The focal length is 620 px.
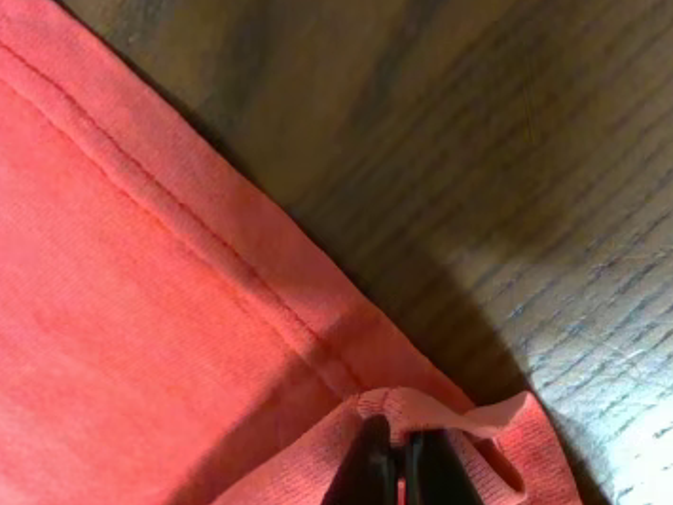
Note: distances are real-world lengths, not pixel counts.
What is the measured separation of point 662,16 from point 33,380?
0.457 ft

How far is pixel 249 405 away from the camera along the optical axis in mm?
126

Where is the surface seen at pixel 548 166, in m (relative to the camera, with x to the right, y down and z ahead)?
(0.036, -0.014, 0.100)

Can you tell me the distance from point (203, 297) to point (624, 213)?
7.8 centimetres

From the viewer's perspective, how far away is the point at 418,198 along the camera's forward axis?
0.353 ft

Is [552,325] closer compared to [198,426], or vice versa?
[552,325]

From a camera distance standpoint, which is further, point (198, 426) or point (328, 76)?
point (198, 426)

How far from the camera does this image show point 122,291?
126 mm

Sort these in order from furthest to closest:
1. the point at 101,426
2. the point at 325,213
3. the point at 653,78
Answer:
the point at 101,426 > the point at 325,213 > the point at 653,78

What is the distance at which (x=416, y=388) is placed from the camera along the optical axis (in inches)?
4.48

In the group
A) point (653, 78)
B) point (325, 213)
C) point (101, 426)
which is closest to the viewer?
point (653, 78)

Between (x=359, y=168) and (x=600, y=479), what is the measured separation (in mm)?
73

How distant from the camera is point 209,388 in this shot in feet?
0.416

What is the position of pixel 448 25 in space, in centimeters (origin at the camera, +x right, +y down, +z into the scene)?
(1.8, -3.7, 9.9)

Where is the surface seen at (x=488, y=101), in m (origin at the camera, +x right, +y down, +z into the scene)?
(0.025, -0.025, 0.100)

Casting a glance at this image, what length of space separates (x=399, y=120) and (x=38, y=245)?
0.076 meters

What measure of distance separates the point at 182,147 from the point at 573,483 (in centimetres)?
9.5

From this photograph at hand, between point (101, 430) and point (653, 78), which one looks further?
point (101, 430)

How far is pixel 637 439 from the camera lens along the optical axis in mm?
108

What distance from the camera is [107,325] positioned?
0.129 m

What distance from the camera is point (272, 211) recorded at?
0.375ft

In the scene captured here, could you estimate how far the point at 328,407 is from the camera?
0.395 ft
